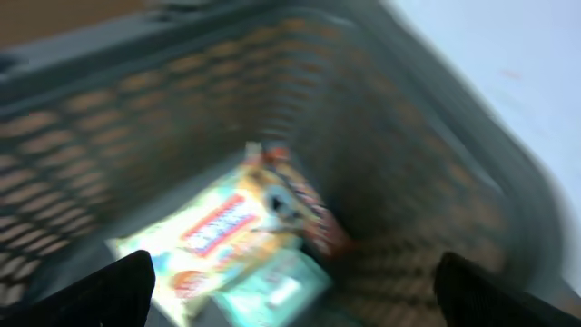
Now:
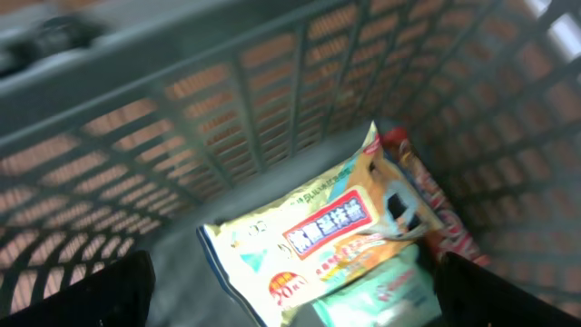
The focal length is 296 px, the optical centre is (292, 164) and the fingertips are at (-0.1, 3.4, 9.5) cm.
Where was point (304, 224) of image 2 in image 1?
[200, 227]
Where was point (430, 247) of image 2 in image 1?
[310, 236]
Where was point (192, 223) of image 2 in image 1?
[102, 240]
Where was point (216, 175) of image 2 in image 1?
[122, 195]
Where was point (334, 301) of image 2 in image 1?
[233, 289]
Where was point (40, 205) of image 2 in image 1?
out of view
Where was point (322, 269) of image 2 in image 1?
[221, 264]
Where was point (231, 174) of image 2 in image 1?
[135, 193]
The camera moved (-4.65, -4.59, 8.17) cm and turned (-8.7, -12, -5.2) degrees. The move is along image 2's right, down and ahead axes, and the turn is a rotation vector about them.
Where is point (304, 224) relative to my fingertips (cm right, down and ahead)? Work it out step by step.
In image 1: (200, 227)
Lens distortion: small
With the camera's turn undone = (200, 227) rotated by (8.7, 12, 5.2) degrees = (263, 174)
Parallax in y = 174 − 224 = -50 px
Pixels from centre = 174 − 164 = 10 px
Depth = (focal length × move down − pixels from centre × move ahead) / parallax = (296 × (-4.59) − 10 × 8.17) / (-50) = (-1358.64 − 81.7) / (-50) = -1440.34 / (-50) = 28.8 cm
Right of the camera = (x − centre x) × depth / focal length = (304 − 292) × 28.8 / 296 = 1.2 cm
Down from the camera = (y − centre y) × depth / focal length = (224 − 164) × 28.8 / 296 = 5.8 cm
From the fingertips = (right, down, depth) − fingertips = (1.2, 5.8, 28.8) − (-0.1, 3.4, 9.5) = (1.3, 2.4, 19.3) cm
Between the fingers? no
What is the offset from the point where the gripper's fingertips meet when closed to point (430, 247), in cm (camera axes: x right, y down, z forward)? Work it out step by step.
In image 1: (310, 236)
Lens distortion: small
With the camera's turn undone = (310, 236) rotated by (8.7, 12, 5.2) degrees = (368, 195)
Parallax in x = 368 − 430 = -62 px
Pixels from centre = 368 − 292 = 76 px
Depth = (focal length × move right − pixels from centre × move ahead) / parallax = (296 × (-4.65) − 76 × 8.17) / (-62) = (-1376.4 − 620.92) / (-62) = -1997.32 / (-62) = 32.2 cm
Right of the camera ≈ 15.2 cm
Down from the camera ≈ 9.2 cm
From the fingertips = (right, down, depth) − fingertips = (15.2, 9.2, 32.2) − (-0.1, 3.4, 9.5) = (15.3, 5.8, 22.7) cm
Between the fingers? no
